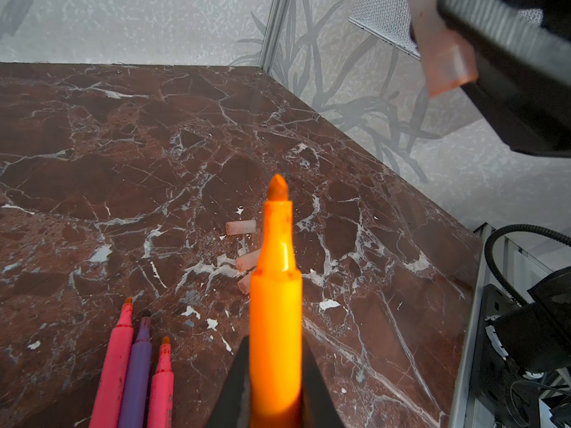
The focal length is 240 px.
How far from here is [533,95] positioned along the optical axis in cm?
8.4

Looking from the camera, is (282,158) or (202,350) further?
(282,158)

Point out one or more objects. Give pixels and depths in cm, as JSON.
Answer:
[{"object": "pens", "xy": [275, 296], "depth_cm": 6.3}, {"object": "floor", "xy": [83, 148], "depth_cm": 29.7}, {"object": "caps", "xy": [241, 227], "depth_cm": 29.4}]

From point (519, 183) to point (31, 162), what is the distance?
80.5 cm

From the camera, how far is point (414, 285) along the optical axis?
355 millimetres

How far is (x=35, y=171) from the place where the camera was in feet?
0.83

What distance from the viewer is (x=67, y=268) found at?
20.7cm

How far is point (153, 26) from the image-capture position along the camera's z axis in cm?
49.2

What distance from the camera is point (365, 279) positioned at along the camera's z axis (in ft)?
1.08

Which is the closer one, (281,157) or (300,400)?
(300,400)

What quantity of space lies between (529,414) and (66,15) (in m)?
0.82

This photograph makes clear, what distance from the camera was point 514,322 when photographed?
0.994ft

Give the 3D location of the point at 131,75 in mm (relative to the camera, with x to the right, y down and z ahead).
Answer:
(-292, -244, 441)

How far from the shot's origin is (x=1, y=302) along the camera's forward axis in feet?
0.58

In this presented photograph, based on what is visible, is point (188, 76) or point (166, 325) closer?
point (166, 325)

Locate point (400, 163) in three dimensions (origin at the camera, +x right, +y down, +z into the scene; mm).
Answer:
(298, -123, 635)

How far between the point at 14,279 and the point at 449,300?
1.632 ft

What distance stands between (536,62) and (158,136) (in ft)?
1.31
